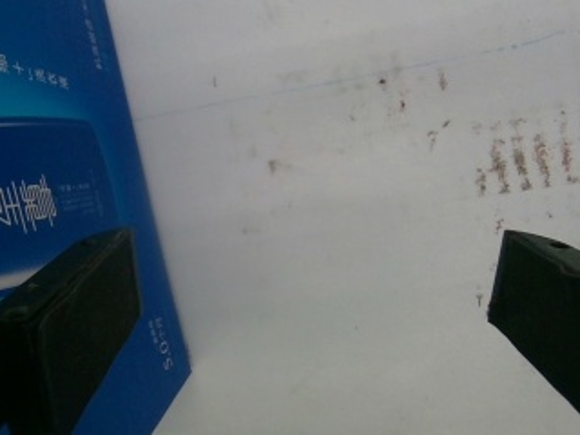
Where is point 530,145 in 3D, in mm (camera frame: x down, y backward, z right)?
(-39, -219, 131)

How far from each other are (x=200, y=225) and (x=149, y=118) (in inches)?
2.79

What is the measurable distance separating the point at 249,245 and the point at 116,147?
0.306ft

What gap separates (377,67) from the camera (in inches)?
8.60

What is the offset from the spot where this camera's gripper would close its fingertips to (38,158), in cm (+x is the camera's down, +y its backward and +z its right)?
(-3.0, -3.3, -10.1)

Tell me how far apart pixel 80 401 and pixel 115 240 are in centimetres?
3.4

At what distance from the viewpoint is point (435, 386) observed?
0.809ft

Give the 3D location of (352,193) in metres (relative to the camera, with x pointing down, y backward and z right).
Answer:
(-0.014, -0.230, 0.036)

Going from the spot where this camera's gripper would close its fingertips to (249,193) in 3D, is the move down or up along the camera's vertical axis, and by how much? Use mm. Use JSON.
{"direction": "up", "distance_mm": 22}

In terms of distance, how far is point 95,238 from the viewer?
0.291 ft

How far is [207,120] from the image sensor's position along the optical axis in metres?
0.23

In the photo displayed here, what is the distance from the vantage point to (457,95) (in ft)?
0.71

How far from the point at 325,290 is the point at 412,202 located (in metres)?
0.07

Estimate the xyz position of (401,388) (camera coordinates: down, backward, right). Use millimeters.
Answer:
(107, -248, 70)

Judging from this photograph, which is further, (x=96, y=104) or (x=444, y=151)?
(x=444, y=151)

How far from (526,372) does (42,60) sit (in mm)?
303

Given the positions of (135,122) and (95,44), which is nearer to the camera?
(95,44)

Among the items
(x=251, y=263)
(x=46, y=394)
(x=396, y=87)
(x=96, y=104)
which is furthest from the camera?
(x=251, y=263)

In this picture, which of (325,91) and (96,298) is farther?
(325,91)

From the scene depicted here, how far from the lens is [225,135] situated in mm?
230

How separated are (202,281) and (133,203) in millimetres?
66

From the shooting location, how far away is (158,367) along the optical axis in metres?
0.21

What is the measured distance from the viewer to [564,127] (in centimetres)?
21.7

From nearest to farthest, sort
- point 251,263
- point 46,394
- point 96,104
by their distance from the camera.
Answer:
point 46,394 < point 96,104 < point 251,263

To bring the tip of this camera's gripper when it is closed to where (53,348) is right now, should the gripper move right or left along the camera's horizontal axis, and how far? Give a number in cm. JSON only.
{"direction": "left", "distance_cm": 4.3}

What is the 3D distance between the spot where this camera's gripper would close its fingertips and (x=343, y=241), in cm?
12.5

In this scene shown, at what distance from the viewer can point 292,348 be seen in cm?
24.9
